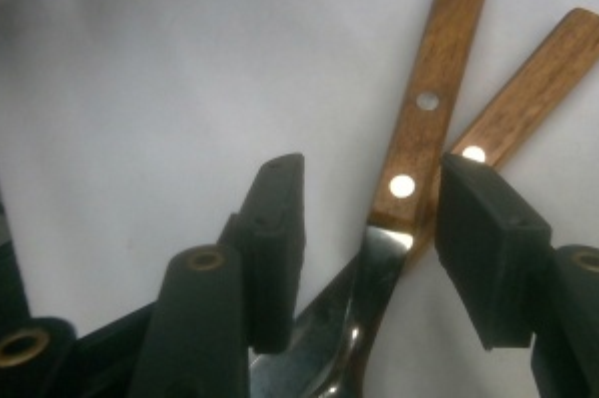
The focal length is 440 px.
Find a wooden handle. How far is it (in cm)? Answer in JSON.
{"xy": [407, 175], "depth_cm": 11.1}
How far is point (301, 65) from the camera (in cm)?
14.8
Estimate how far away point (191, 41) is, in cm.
15.7
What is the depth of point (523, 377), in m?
0.11
